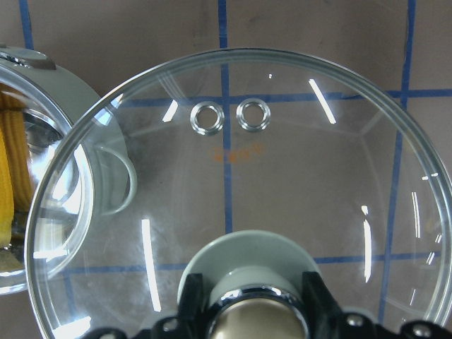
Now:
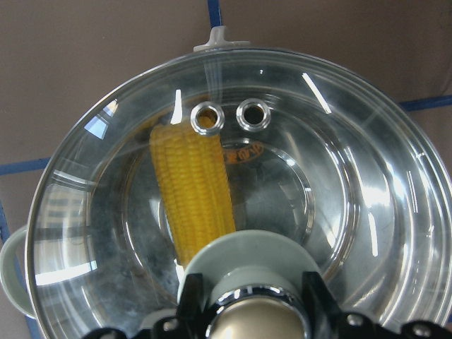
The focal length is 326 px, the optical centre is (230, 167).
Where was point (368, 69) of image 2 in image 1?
[138, 67]
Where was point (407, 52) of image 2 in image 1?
[167, 58]
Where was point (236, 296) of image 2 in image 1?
moved
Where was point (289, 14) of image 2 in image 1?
[78, 20]
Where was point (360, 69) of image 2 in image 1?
[132, 67]
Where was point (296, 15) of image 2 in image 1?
[84, 21]
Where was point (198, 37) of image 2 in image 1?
[11, 29]
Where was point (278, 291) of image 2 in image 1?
moved
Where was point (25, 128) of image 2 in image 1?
out of view
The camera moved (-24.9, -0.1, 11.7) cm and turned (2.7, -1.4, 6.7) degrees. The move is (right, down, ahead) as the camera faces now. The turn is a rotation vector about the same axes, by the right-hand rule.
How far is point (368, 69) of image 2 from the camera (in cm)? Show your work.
Same point in image 1: (138, 67)
Lens distortion: small
Corrected for the turn = (138, 67) rotated by (-2.7, 1.4, -6.7) degrees = (138, 95)
Shift in x = 138 − 368 = -230 px
Pixels from centre = 138 − 230 = -92 px
Depth = (focal length × move right − pixels from centre × move ahead) / shift = (326 × (-24.9) − (-92) × 11.7) / (-230) = (-8117.4 − (-1076.4)) / (-230) = -7041 / (-230) = 30.6 cm
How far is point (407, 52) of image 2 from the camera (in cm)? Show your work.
Same point in image 1: (167, 58)
Lens distortion: small
Corrected for the turn = (167, 58) rotated by (-2.7, 1.4, -6.7) degrees = (165, 83)
Shift in x = 165 − 407 = -242 px
Pixels from centre = 165 − 230 = -65 px
Depth = (focal length × move right − pixels from centre × move ahead) / shift = (326 × (-24.9) − (-65) × 11.7) / (-242) = (-8117.4 − (-760.5)) / (-242) = -7356.9 / (-242) = 30.4 cm
